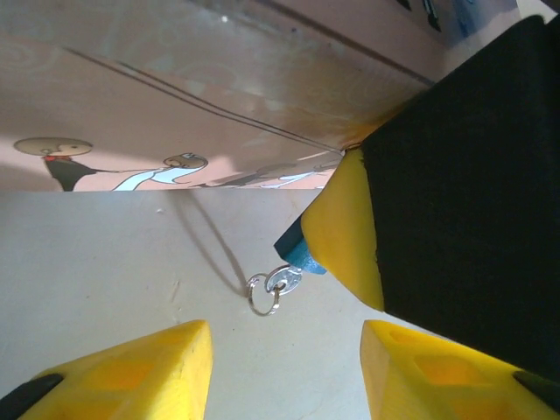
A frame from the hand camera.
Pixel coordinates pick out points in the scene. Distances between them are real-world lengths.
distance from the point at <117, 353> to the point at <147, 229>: 46 mm
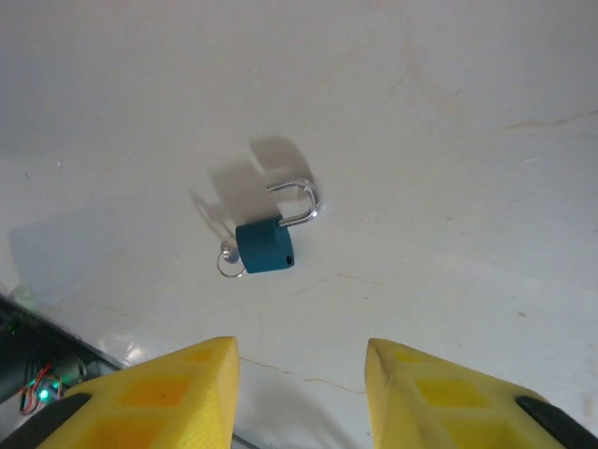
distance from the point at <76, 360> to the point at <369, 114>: 343 mm
